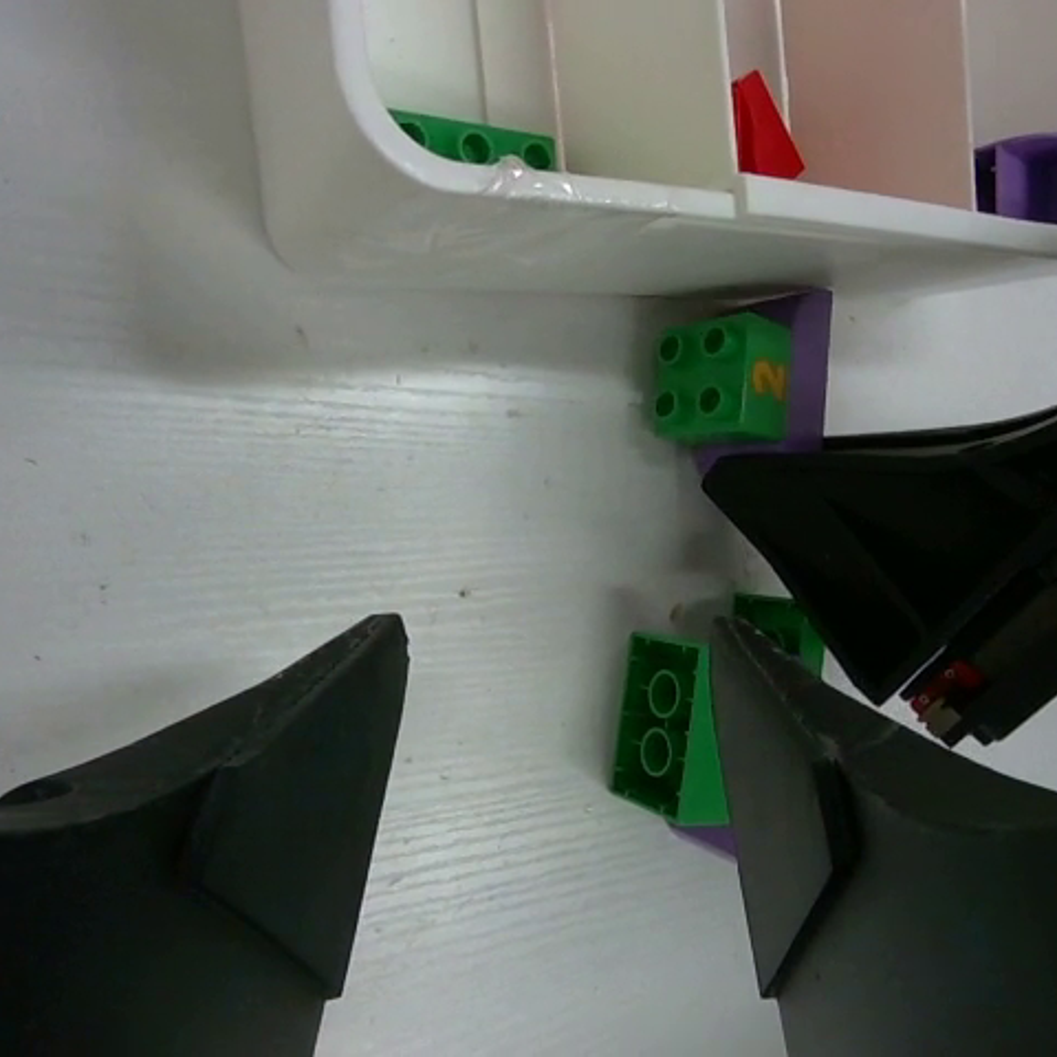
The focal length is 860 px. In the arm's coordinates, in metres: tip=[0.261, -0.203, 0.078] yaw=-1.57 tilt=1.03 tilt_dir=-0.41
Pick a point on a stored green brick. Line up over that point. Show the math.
Stored green brick: pixel (470, 144)
Where the gripper would land: (410, 612)
Error right in the picture ≈ 0.006 m
Error up in the picture ≈ 0.110 m
Picture right, in the arm's axes = (cos(yaw), sin(yaw)) = (cos(-1.57), sin(-1.57)) = (0.001, -1.000)
Picture up, in the arm's axes = (-sin(yaw), cos(yaw)) = (1.000, 0.001)
Move = error right × picture right + error up × picture up = 0.006 × (0.001, -1.000) + 0.110 × (1.000, 0.001) = (0.110, -0.006) m
Goal = tip + move = (0.261, -0.203) + (0.110, -0.006) = (0.371, -0.209) m
Distance to move = √(0.110² + (-0.006)²) = 0.110 m
Lined up already (within 0.02 m)? 0.110 ≥ 0.02, so no
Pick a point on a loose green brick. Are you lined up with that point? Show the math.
Loose green brick: pixel (663, 727)
Where the gripper would land: (410, 612)
Error right in the picture ≈ 0.068 m
Error up in the picture ≈ -0.034 m
Picture right, in the arm's axes = (cos(yaw), sin(yaw)) = (cos(-1.57), sin(-1.57)) = (0.001, -1.000)
Picture up, in the arm's axes = (-sin(yaw), cos(yaw)) = (1.000, 0.001)
Move = error right × picture right + error up × picture up = 0.068 × (0.001, -1.000) + (-0.034) × (1.000, 0.001) = (-0.034, -0.068) m
Goal = tip + move = (0.261, -0.203) + (-0.034, -0.068) = (0.227, -0.271) m
Distance to move = √((-0.034)² + (-0.068)²) = 0.076 m
Lined up (within 0.02 m)? 0.076 ≥ 0.02, so no
